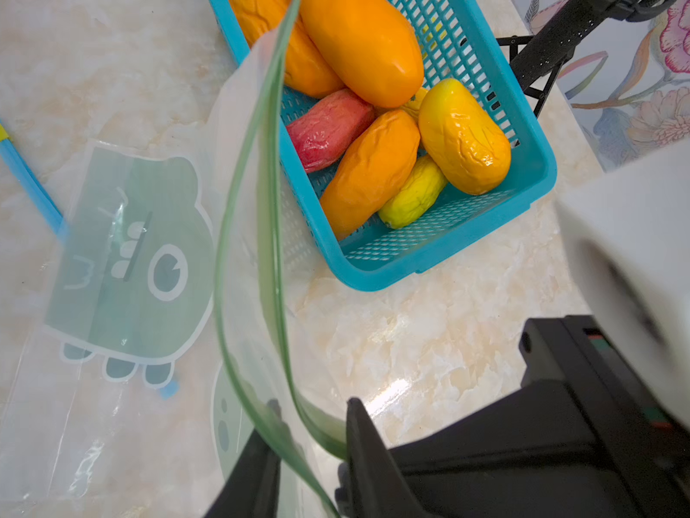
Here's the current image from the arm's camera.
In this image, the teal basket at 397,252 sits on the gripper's right.
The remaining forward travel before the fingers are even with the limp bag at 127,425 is 84 millimeters.
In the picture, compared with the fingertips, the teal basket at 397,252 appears higher.
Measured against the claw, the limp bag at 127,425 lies left.
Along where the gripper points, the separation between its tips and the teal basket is 146 millimeters.
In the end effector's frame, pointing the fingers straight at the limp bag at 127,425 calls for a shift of 148 millimeters to the left and 129 millimeters down.
